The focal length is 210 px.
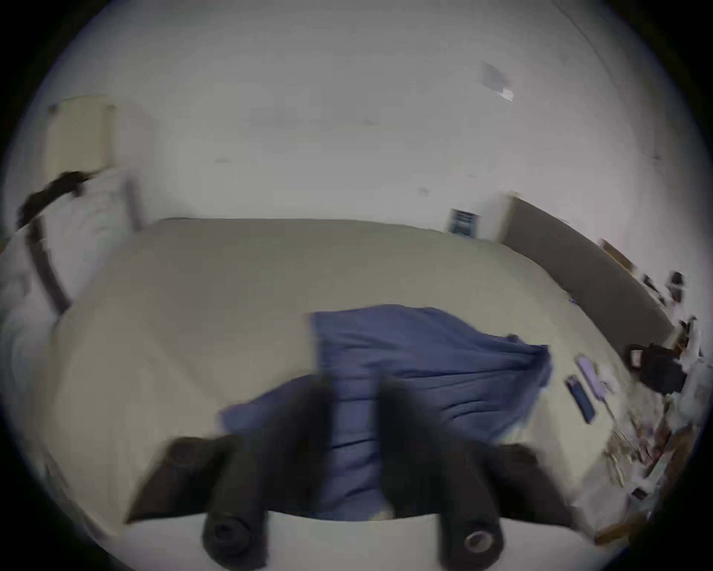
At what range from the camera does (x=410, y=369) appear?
1.089 ft

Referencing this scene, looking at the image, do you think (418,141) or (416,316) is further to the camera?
(418,141)

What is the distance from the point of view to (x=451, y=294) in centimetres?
55.9

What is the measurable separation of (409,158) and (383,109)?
0.856 ft

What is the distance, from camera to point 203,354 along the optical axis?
0.295 meters

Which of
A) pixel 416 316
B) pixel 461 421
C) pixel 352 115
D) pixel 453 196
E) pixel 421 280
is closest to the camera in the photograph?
pixel 461 421

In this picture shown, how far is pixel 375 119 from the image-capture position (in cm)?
73.7

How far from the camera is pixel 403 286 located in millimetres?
557

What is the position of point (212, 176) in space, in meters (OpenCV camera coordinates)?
(-0.685, -0.522, 0.760)

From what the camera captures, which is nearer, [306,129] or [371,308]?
[371,308]

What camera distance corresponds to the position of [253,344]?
0.338 m

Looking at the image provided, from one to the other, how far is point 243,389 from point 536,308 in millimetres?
844

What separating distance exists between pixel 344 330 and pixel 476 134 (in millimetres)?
1151

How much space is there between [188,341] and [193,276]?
0.776 feet

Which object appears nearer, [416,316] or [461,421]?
[461,421]

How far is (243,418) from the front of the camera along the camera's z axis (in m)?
0.227

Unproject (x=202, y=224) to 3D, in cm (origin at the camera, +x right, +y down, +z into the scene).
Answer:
(-69.0, -27.6, 75.6)

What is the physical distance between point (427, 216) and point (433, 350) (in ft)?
2.847

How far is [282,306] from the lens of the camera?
1.410ft

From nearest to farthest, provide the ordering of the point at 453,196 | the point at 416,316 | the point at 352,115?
1. the point at 416,316
2. the point at 352,115
3. the point at 453,196

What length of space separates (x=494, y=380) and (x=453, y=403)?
115mm

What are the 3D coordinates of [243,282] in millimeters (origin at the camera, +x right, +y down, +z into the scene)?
(-279, -9, 473)

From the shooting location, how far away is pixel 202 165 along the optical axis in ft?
2.348
